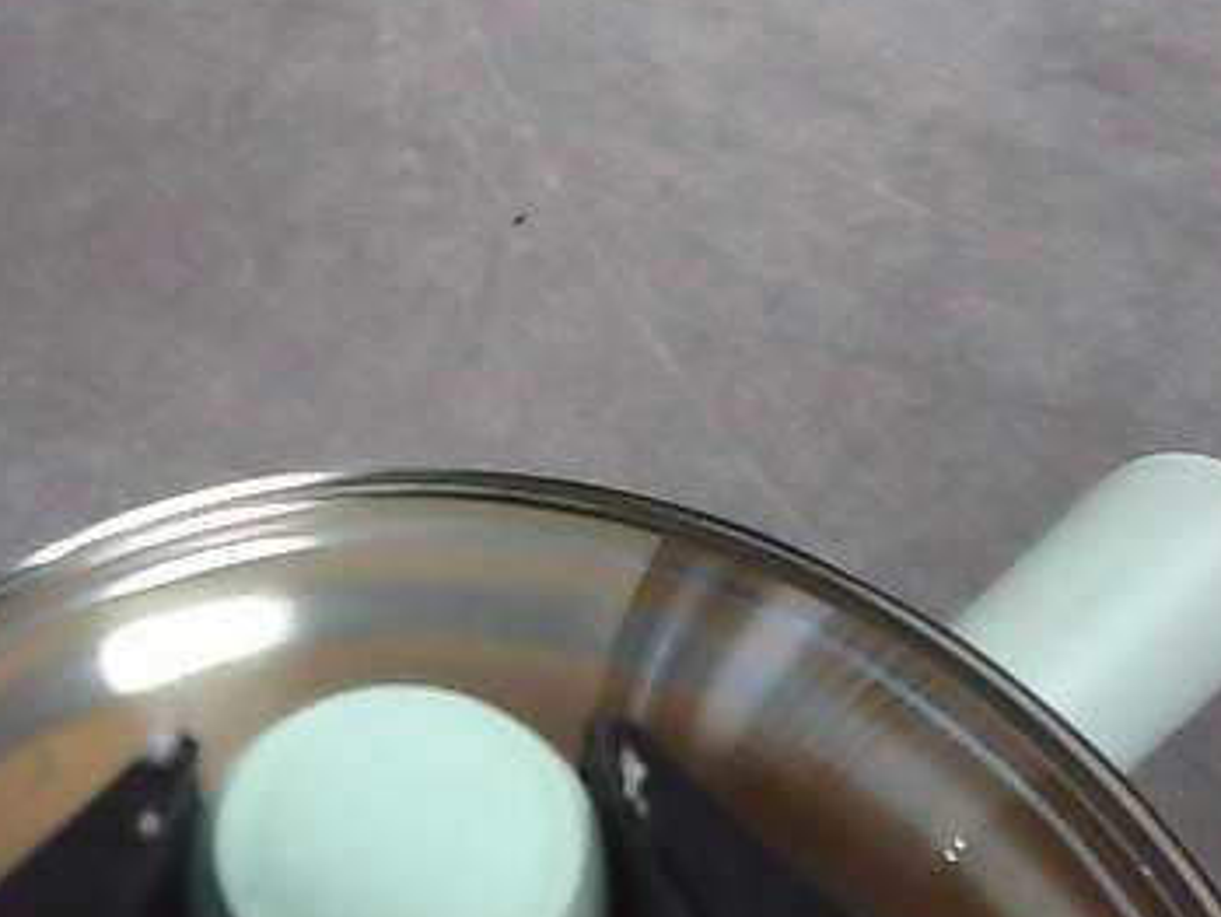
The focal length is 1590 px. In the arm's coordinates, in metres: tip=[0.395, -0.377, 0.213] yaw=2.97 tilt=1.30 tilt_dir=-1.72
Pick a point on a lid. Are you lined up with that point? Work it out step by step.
Lid: pixel (879, 750)
Spot straight below the gripper: (410, 782)
Offset right in the picture ≈ 0.047 m
Offset up in the picture ≈ 0.034 m
Picture right, in the arm's axes = (cos(yaw), sin(yaw)) = (cos(2.97), sin(2.97)) = (-0.985, 0.171)
Picture up, in the arm's axes = (-sin(yaw), cos(yaw)) = (-0.171, -0.985)
Move = offset right × picture right + offset up × picture up = 0.047 × (-0.985, 0.171) + 0.034 × (-0.171, -0.985) = (-0.052, -0.025) m
Target = tip + move = (0.395, -0.377) + (-0.052, -0.025) = (0.343, -0.402) m
Length of the move = √((-0.052)² + (-0.025)²) = 0.058 m
Lined up (within 0.02 m)? 0.058 ≥ 0.02, so no
